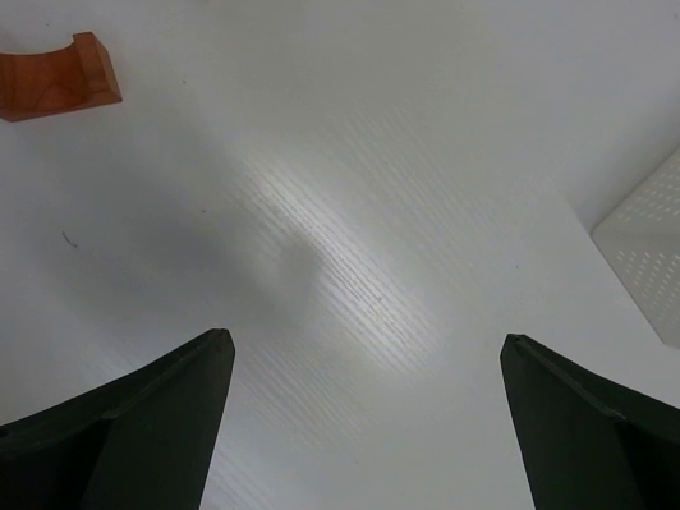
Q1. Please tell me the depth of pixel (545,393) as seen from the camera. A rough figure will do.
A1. approx. 0.11 metres

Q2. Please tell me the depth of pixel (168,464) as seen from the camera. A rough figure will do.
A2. approx. 0.11 metres

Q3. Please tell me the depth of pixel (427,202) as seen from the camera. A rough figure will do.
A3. approx. 0.33 metres

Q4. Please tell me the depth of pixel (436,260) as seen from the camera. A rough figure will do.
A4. approx. 0.34 metres

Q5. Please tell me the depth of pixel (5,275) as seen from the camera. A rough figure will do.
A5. approx. 0.29 metres

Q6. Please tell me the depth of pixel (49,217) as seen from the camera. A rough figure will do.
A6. approx. 0.29 metres

